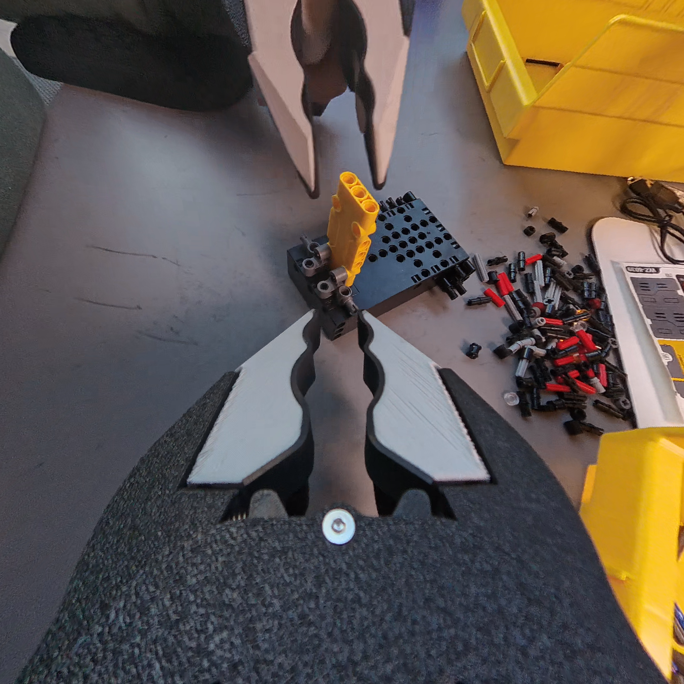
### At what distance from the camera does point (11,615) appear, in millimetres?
Estimated at 117 millimetres.

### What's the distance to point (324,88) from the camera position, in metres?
The camera is 0.202 metres from point (324,88).

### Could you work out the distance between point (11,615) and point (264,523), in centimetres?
Roughly 15.8 centimetres.

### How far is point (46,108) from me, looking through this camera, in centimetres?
It's roughly 21.6 centimetres from the lens.

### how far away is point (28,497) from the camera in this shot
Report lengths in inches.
5.2 inches.

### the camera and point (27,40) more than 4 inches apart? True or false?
True

